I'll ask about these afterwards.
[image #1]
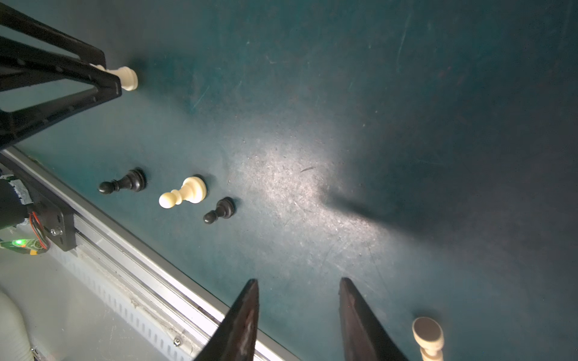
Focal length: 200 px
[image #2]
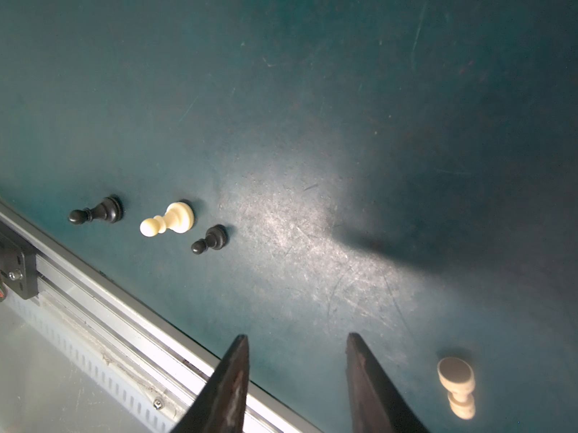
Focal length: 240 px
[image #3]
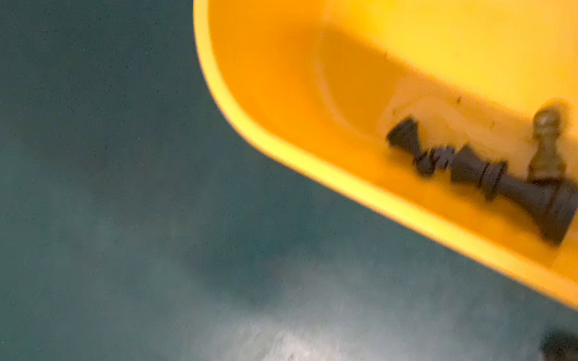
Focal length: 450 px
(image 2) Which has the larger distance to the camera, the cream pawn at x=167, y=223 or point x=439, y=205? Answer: Of the cream pawn at x=167, y=223 and point x=439, y=205, the one sitting further away is the cream pawn at x=167, y=223.
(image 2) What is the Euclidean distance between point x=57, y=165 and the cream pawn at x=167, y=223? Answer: In the real scene, point x=57, y=165 and the cream pawn at x=167, y=223 are separated by 15.9 cm, point to point.
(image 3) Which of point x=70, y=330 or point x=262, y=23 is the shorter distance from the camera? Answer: Of point x=70, y=330 and point x=262, y=23, the shallower in depth is point x=262, y=23.
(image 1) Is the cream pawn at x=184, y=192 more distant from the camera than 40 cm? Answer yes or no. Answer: no
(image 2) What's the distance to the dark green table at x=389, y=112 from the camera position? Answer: The distance from the camera to the dark green table at x=389, y=112 is 12.2 cm.
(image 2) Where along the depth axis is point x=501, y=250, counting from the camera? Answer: Looking through the camera, point x=501, y=250 is about 11.7 cm away.
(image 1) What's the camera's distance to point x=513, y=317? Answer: The depth of point x=513, y=317 is 11.4 cm.
